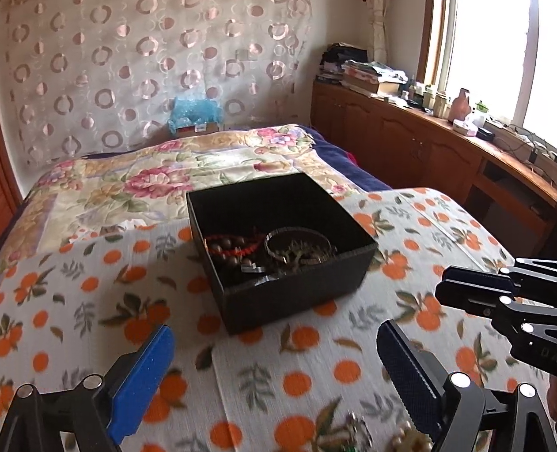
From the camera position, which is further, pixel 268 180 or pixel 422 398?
pixel 268 180

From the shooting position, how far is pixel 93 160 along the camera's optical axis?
3.501 ft

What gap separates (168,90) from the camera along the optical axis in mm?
1654

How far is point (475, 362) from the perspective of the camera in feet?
0.57

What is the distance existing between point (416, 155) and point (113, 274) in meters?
1.53

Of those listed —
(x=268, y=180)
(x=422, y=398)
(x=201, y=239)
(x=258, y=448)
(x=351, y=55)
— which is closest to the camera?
(x=422, y=398)

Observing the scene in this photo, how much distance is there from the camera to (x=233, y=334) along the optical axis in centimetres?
19.5

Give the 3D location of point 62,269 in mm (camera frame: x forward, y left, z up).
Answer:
(226, 237, -42)

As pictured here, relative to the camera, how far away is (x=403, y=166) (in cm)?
146.0

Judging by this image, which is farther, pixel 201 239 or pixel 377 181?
pixel 377 181

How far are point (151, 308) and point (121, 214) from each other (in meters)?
0.71

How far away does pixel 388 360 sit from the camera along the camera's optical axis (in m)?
0.09

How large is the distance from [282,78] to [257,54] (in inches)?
11.22

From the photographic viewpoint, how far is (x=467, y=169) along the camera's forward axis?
1074mm

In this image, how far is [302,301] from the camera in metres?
0.20

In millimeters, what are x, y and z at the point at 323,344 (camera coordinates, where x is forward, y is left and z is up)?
(194, -35, -91)

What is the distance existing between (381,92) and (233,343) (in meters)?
1.79

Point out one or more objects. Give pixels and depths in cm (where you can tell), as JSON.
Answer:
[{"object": "orange-print cloth", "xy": [100, 304], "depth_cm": 20.2}, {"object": "black jewelry box", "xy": [279, 248]}]
